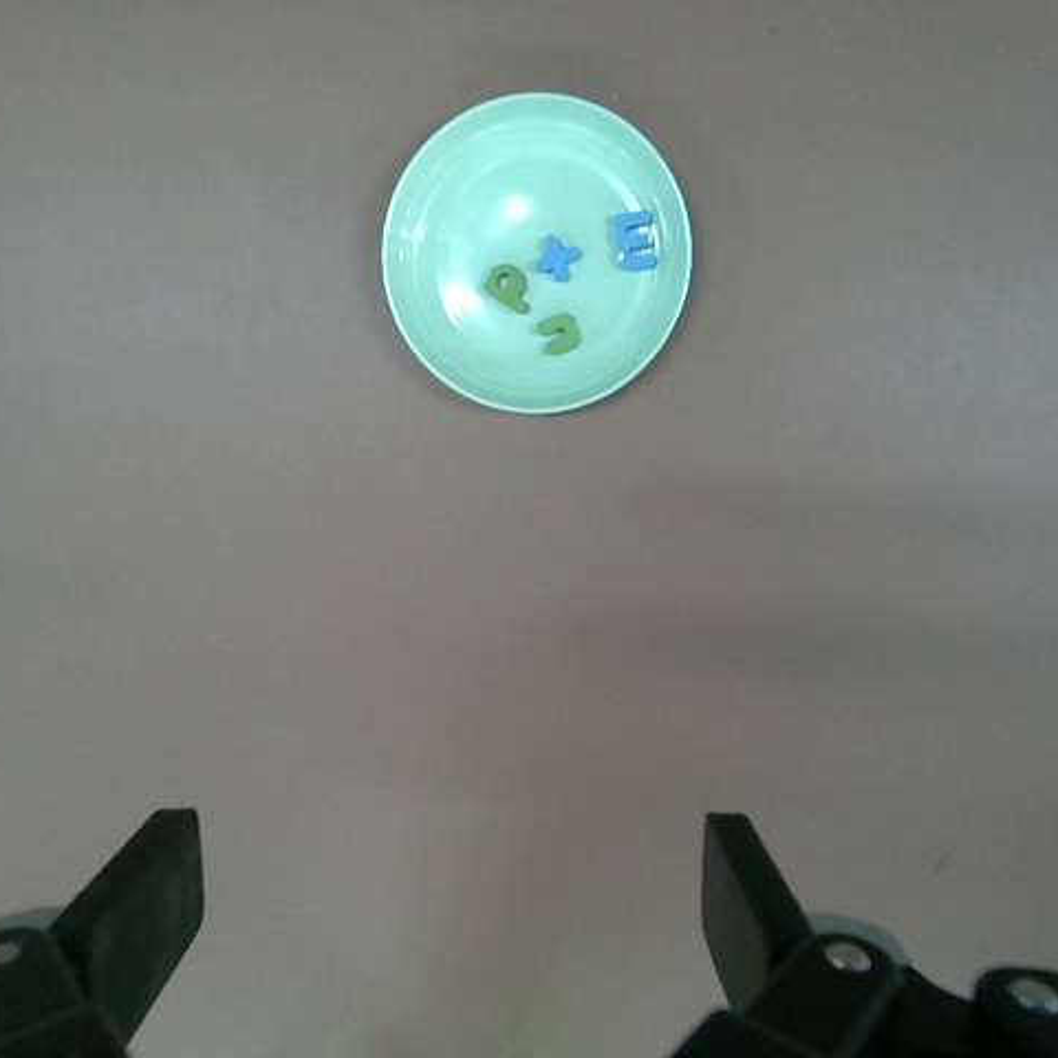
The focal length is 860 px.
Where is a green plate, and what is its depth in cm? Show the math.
Pixel: (534, 247)
Endpoints: (536, 93), (536, 413)
Apparent size = 413 - 93 = 320 px
True size ~ 20.0 cm
Depth = focal length * true size / apparent size = 860 * 20.0 / 320 = 53.8 cm
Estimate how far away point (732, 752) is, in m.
0.630
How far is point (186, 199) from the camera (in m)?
0.571
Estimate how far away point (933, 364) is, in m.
0.580
